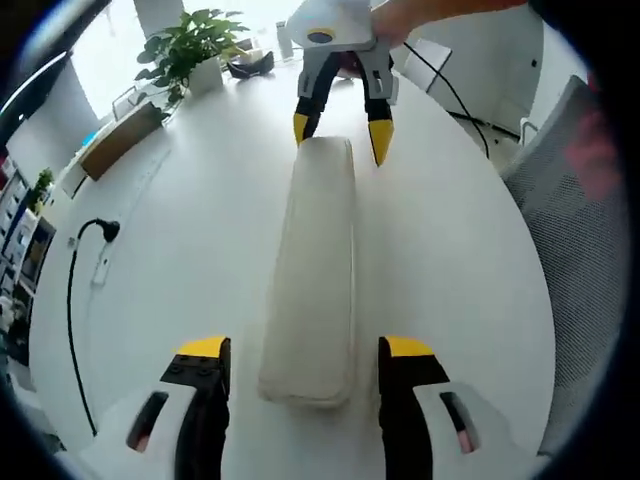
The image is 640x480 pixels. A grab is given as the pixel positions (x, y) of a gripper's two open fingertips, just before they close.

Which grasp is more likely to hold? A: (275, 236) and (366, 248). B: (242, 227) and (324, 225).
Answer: A

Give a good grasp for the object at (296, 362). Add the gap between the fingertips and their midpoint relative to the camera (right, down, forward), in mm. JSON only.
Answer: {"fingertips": [[275, 243], [366, 245]], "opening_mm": 76, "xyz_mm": [6, 2, 174]}

